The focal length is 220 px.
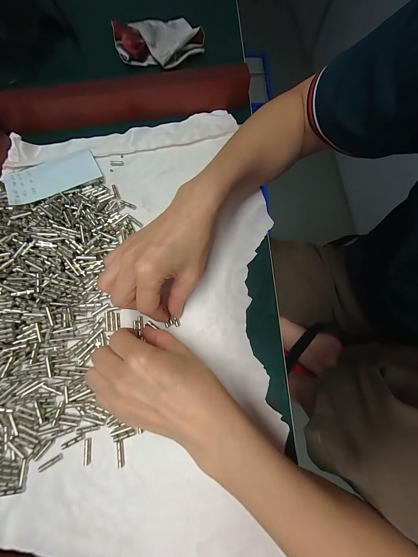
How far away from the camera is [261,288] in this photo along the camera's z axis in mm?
242

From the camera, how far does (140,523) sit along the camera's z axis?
19.0 centimetres

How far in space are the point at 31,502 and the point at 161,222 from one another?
0.268 metres

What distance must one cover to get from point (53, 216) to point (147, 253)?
160mm

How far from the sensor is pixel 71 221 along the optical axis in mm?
255

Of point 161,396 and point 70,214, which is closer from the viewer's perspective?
point 161,396

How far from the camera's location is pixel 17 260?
240mm

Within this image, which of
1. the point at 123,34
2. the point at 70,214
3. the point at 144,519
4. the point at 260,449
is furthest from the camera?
the point at 123,34

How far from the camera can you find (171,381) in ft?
0.528

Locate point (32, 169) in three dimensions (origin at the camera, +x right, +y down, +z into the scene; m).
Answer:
(-0.215, -0.134, 0.276)

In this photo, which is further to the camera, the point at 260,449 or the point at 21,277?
the point at 21,277

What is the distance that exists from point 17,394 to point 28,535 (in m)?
0.114

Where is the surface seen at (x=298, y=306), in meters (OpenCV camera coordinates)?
(0.173, 0.053, 0.428)

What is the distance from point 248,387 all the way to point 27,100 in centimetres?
42.7

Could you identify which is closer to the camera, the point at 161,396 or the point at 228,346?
the point at 161,396

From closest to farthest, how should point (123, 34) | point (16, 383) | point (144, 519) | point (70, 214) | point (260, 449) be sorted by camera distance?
point (260, 449), point (144, 519), point (16, 383), point (70, 214), point (123, 34)

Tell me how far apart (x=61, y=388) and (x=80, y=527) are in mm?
114

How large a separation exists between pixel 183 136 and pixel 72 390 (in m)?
0.319

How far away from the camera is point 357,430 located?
0.166m

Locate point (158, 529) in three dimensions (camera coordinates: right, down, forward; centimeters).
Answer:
(-4.2, 21.2, 18.9)

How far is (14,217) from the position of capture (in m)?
0.259

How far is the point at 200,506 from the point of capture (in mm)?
197

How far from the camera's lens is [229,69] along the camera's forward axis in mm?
268
